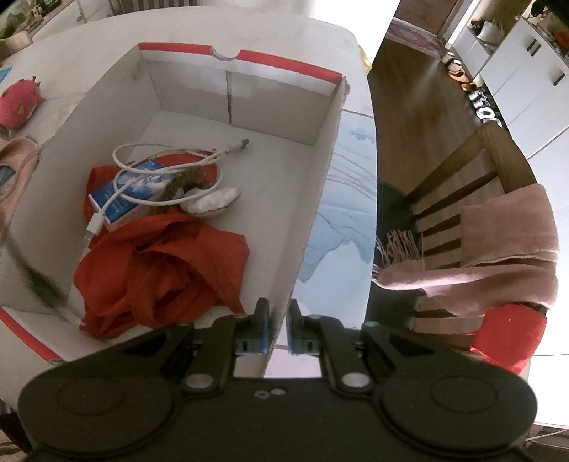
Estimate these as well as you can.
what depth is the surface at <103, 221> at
175 mm.
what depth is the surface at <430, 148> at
1285 mm.
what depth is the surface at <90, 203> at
199 mm.
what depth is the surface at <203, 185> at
216 mm.
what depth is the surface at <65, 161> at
164 mm.
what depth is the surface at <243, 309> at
213 mm.
